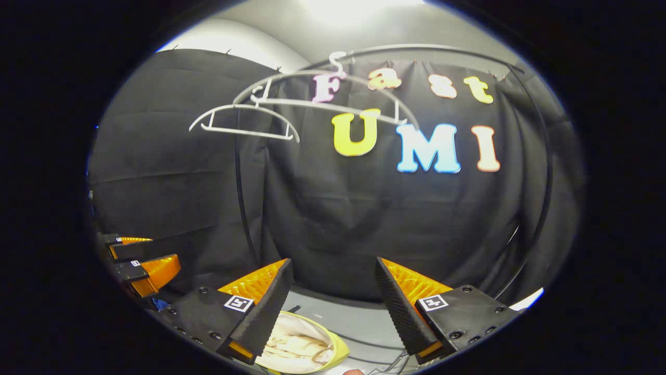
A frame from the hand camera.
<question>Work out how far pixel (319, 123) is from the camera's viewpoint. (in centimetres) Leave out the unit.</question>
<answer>99.9</answer>
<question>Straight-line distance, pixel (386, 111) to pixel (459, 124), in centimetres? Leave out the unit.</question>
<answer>44.7</answer>
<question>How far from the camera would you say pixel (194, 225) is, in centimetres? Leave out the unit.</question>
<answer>66.2</answer>
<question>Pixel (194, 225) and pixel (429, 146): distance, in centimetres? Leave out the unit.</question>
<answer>138.3</answer>
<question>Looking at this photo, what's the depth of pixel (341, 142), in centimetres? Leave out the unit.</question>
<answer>95.3</answer>
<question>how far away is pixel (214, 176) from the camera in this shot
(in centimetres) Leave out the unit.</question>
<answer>77.0</answer>
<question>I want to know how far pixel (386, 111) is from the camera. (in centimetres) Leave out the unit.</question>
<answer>83.9</answer>
